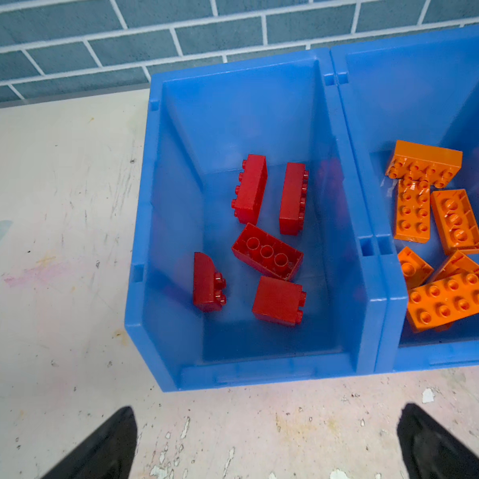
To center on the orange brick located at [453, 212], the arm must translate right.
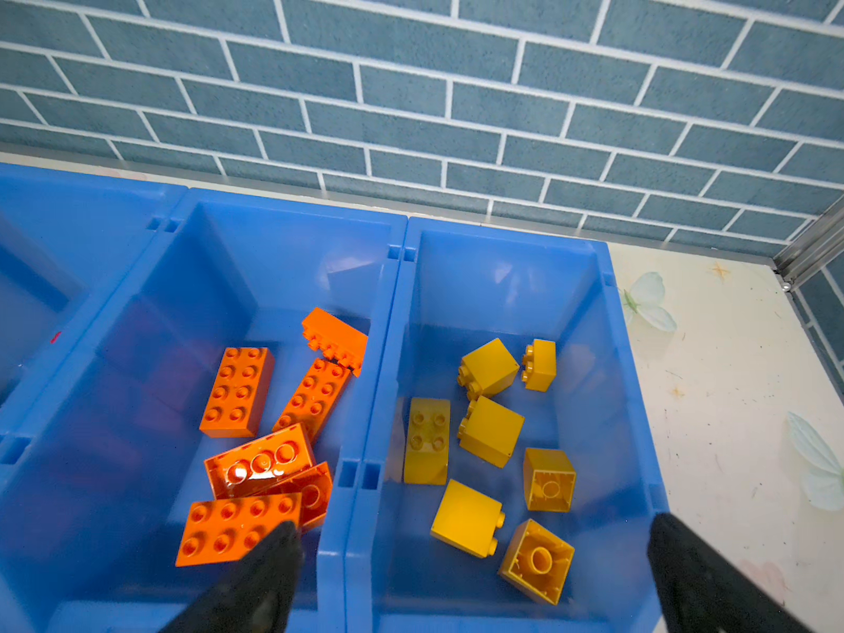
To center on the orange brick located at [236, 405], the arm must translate left.
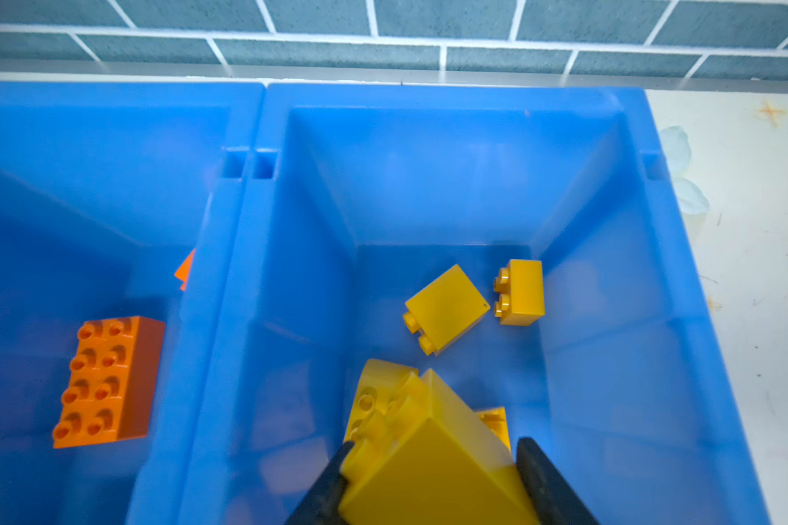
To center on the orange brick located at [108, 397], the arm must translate left.
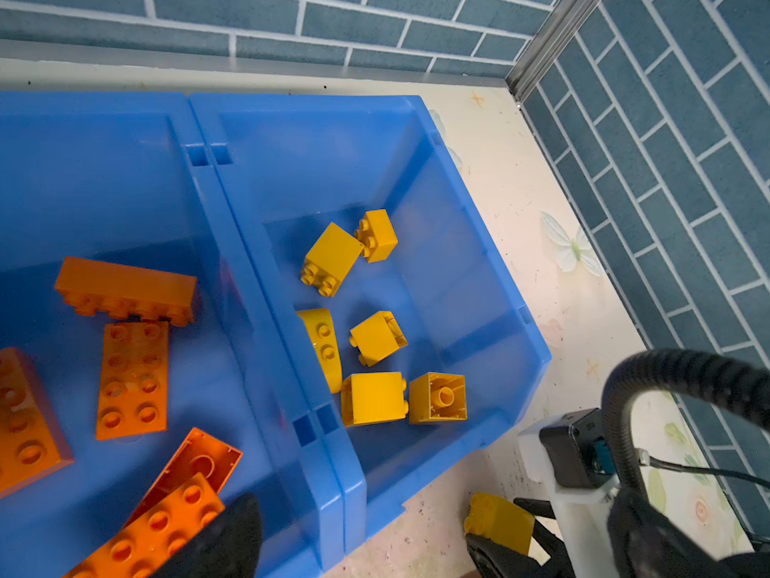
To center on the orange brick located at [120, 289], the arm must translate left.
